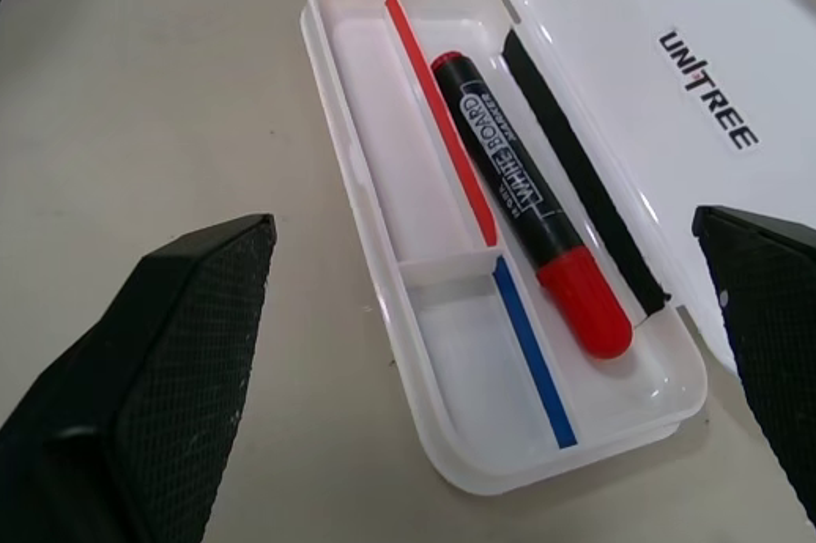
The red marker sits twenty centimetres from the camera.
